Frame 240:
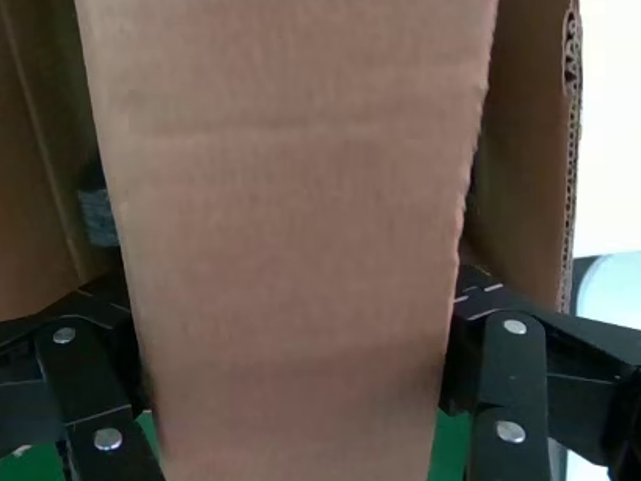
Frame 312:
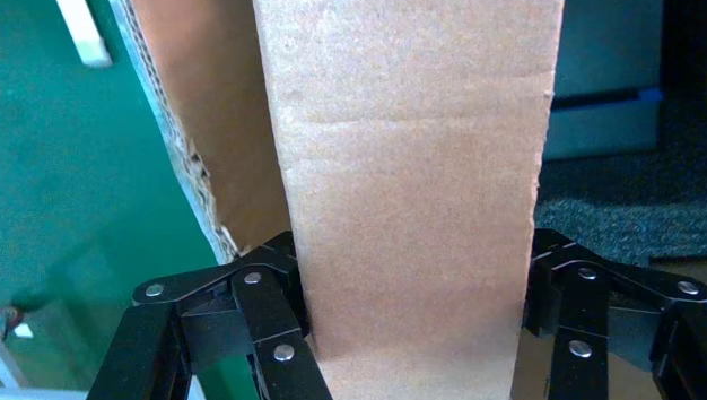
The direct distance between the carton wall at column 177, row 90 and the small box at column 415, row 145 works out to 9cm.
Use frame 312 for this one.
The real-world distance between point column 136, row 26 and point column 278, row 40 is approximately 7cm.
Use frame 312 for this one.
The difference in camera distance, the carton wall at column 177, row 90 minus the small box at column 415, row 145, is 6cm.
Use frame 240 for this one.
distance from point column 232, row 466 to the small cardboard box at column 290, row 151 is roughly 7cm
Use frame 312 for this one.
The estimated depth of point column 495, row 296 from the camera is 12cm.
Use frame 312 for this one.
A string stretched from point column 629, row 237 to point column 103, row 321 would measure 148cm.
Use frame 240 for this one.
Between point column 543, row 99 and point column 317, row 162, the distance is 23cm.
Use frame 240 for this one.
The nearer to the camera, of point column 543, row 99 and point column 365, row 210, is point column 365, row 210.
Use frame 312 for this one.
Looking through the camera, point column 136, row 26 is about 15cm away.
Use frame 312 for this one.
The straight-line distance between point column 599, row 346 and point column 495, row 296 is 3cm.
